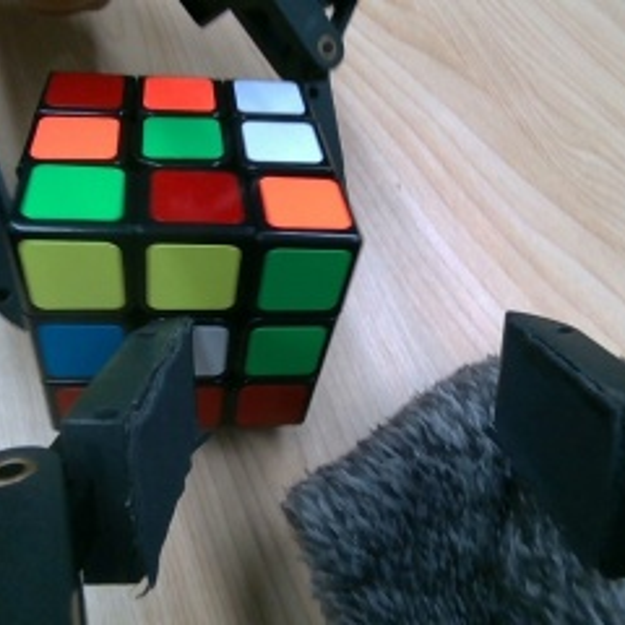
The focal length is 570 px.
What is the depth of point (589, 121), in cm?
22.9
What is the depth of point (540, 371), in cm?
8.3
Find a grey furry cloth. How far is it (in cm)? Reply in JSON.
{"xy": [430, 542], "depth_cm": 12.0}
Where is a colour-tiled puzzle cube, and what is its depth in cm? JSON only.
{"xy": [183, 217], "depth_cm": 8.3}
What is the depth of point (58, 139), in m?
0.089
